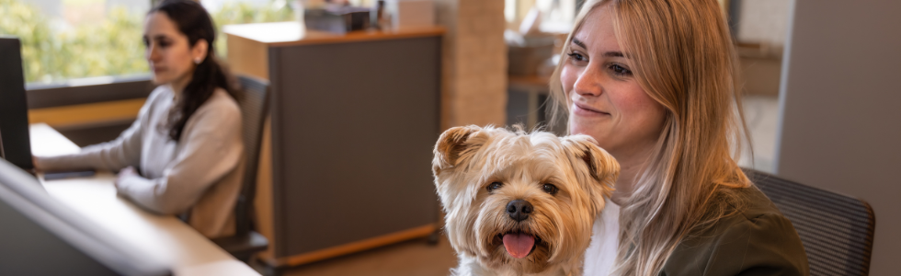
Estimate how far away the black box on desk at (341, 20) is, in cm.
301.2
